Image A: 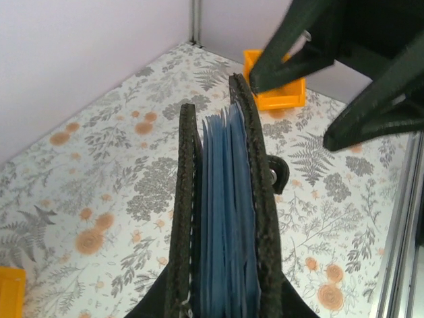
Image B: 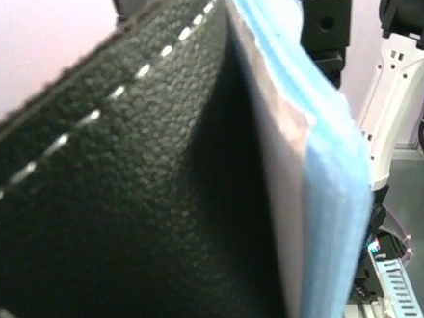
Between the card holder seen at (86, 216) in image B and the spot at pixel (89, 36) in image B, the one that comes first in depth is the card holder seen at (86, 216) in image B.
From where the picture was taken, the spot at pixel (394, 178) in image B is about 79.2 cm away.
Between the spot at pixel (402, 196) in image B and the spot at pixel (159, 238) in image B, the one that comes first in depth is the spot at pixel (159, 238) in image B.
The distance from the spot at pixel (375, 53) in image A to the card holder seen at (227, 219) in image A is 15.9 cm.
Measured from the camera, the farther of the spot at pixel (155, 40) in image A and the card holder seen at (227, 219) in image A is the spot at pixel (155, 40) in image A.
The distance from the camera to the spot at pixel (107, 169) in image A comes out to 59.0 cm.
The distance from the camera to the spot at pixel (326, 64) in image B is 18.7 cm.
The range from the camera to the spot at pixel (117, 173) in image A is 58.6 cm.
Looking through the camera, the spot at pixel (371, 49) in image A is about 16.8 cm away.
